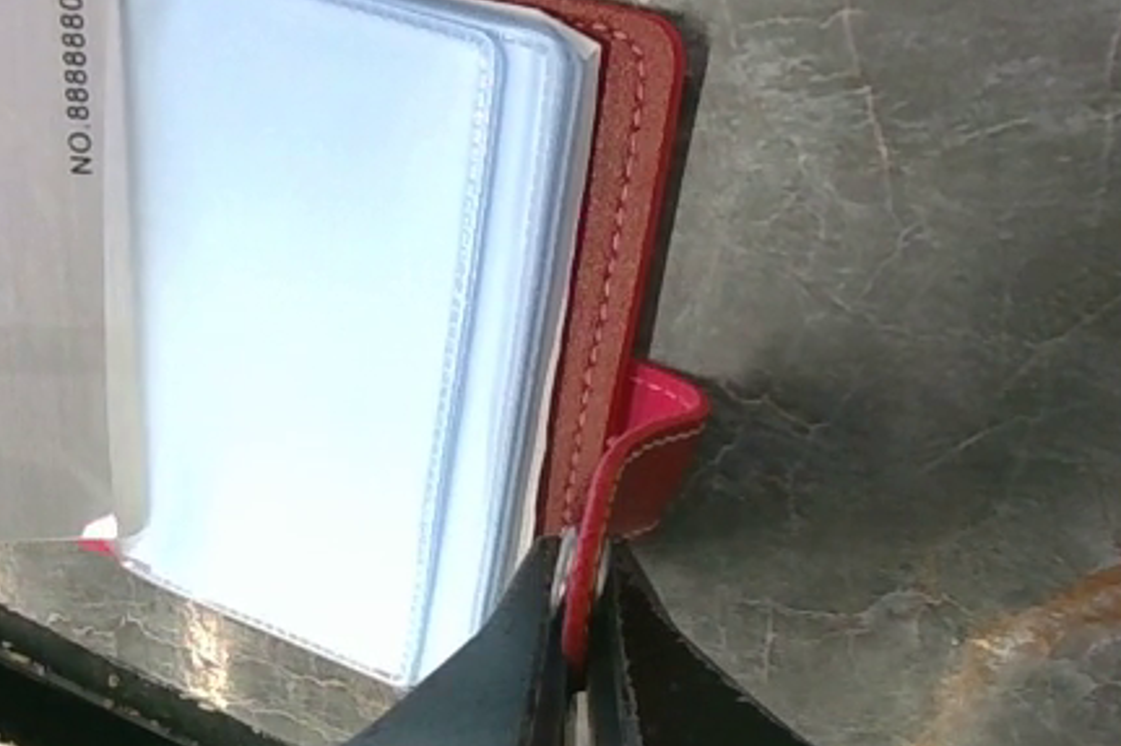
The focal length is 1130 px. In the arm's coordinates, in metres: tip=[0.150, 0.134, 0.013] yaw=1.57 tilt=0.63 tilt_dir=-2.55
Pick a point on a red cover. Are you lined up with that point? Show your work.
Red cover: pixel (625, 401)
Going straight down, the gripper lands at: (602, 538)
Offset right in the image ≈ 0.004 m
Offset up in the image ≈ 0.021 m
Image right, in the arm's axes = (cos(yaw), sin(yaw)) = (cos(1.57), sin(1.57)) = (0.001, 1.000)
Image up, in the arm's axes = (-sin(yaw), cos(yaw)) = (-1.000, 0.001)
Move = offset right × image right + offset up × image up = 0.004 × (0.001, 1.000) + 0.021 × (-1.000, 0.001) = (-0.021, 0.004) m
Target = tip + move = (0.150, 0.134) + (-0.021, 0.004) = (0.129, 0.138) m
Distance to move = √((-0.021)² + 0.004²) = 0.021 m
Lined up (within 0.02 m)? 0.021 ≥ 0.02, so no
